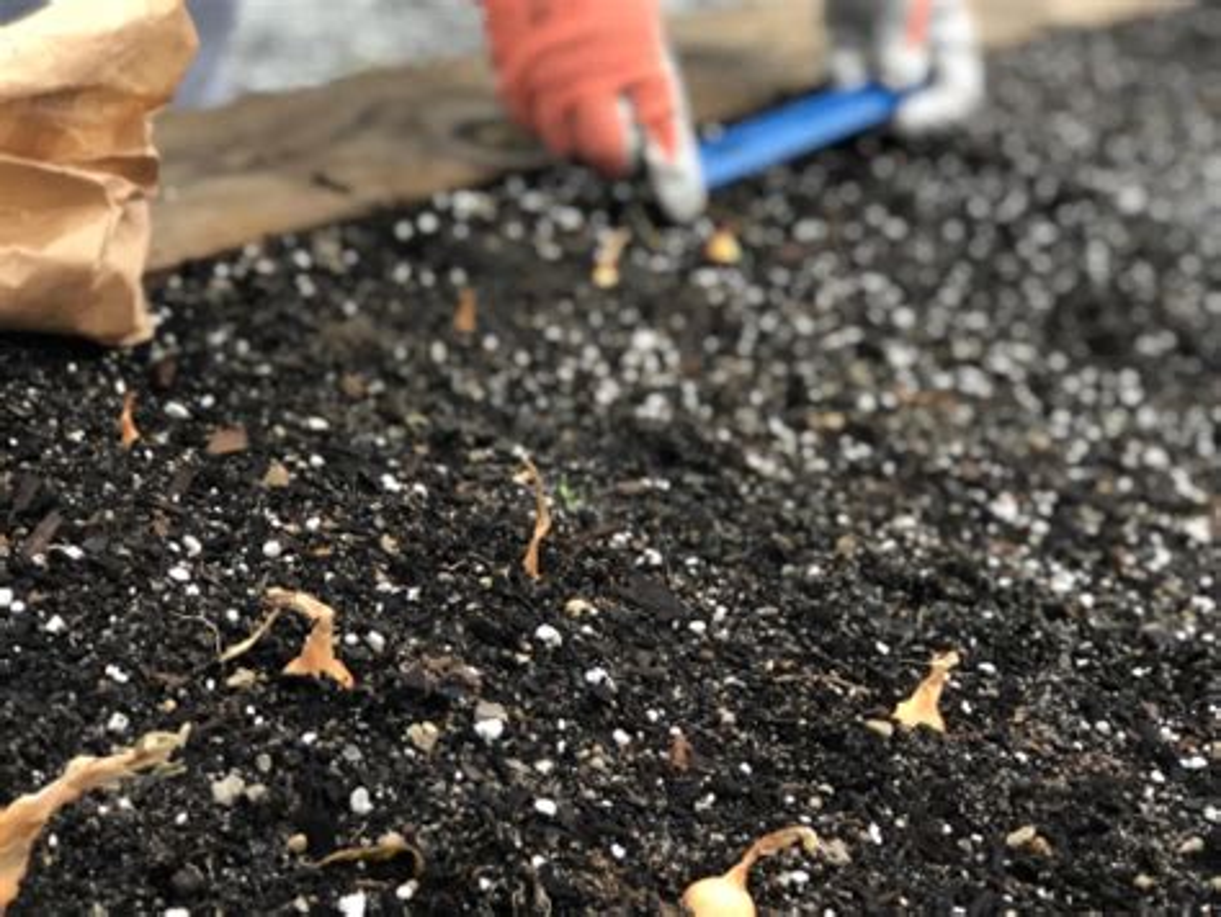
the blue tool handle seen at 794,132 camera depth	1.45 metres.
the blue tool handle seen at 794,132 aperture needed	0.03 metres.
